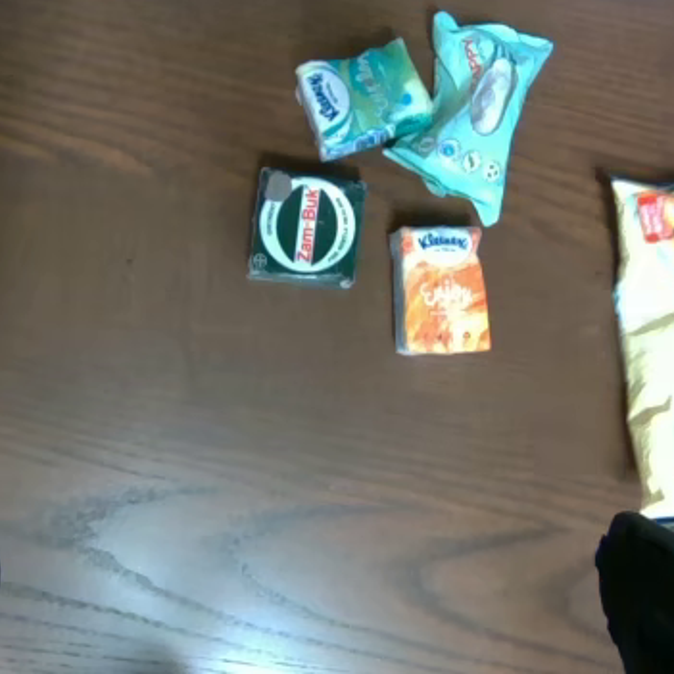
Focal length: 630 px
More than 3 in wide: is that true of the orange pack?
no
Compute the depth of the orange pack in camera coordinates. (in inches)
14.0 in
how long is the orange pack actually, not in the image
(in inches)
2.8 in
